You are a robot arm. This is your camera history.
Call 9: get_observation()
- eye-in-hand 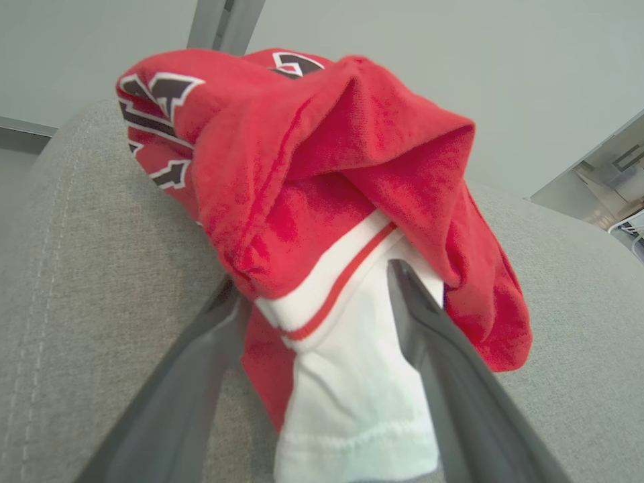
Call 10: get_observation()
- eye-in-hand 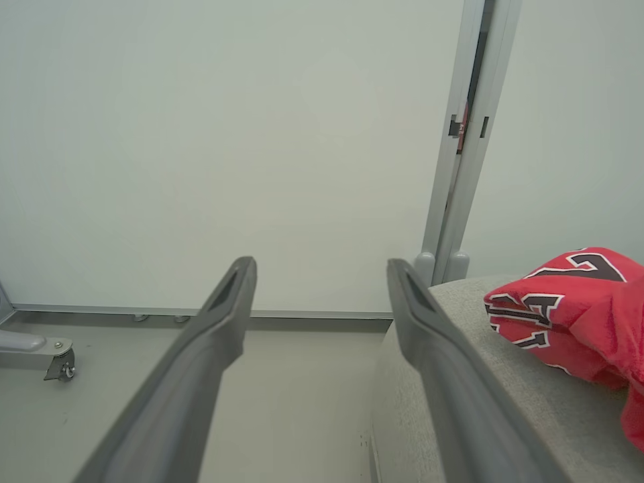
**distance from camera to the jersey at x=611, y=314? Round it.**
0.19 meters

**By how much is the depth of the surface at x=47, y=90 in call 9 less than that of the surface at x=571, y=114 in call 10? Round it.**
0.12 meters

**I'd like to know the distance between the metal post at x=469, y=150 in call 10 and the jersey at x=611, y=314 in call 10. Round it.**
0.46 meters

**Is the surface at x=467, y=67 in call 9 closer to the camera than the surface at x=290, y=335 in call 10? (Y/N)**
Y

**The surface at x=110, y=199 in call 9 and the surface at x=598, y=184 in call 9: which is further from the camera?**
The surface at x=598, y=184 in call 9

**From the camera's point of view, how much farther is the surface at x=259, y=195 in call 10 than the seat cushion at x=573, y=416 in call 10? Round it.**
0.38 meters

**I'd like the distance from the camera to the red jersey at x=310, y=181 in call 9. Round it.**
0.10 meters

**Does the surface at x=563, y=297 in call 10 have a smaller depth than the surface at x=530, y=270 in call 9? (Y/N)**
Y

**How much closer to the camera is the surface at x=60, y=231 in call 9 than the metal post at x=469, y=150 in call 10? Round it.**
0.43 meters

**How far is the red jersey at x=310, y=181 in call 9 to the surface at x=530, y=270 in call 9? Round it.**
0.32 meters

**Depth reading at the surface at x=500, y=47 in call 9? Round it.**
0.59 meters

